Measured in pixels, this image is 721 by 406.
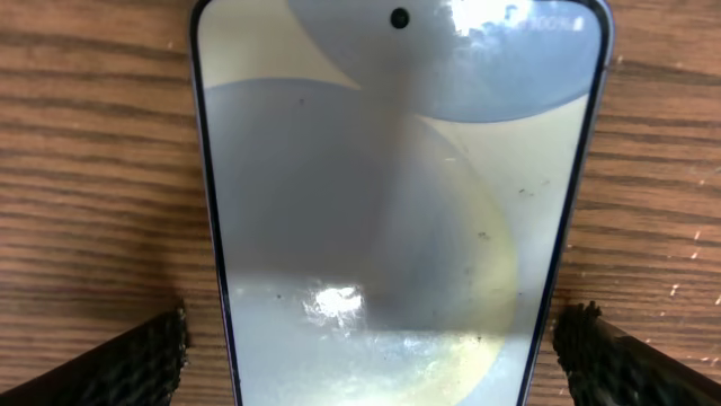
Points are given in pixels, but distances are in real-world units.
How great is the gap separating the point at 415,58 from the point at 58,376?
8.8cm

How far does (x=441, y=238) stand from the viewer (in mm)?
87

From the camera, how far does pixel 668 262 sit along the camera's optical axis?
0.295ft

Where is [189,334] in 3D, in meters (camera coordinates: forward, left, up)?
(0.098, 0.046, -0.035)

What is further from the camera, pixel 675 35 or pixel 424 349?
pixel 424 349

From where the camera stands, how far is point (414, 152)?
0.079 meters

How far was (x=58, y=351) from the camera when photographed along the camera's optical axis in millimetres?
100

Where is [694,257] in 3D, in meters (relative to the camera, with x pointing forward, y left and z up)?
(0.089, -0.082, -0.013)

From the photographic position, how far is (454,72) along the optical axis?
0.239 feet

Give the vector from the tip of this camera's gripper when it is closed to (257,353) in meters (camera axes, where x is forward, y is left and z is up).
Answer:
(0.003, 0.027, -0.007)

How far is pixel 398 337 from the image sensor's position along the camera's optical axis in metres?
0.097

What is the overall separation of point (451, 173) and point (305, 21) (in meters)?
0.043

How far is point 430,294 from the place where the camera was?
0.092 m

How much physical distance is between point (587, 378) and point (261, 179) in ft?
0.280

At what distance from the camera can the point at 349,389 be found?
0.336ft

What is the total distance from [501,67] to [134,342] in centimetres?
9.5

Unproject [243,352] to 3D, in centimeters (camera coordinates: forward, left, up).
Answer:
(9.8, 3.2, -4.0)

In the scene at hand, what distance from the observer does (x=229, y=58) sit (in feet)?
0.244

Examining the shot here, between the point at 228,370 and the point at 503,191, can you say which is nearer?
the point at 503,191

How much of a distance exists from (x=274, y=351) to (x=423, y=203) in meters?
0.057

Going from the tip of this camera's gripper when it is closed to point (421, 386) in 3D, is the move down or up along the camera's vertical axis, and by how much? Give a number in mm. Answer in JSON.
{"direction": "down", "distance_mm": 18}

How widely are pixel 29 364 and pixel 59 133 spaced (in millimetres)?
70

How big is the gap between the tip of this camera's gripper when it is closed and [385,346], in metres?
0.009

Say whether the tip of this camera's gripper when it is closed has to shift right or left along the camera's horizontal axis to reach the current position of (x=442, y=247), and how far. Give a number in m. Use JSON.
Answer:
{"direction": "right", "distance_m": 0.020}
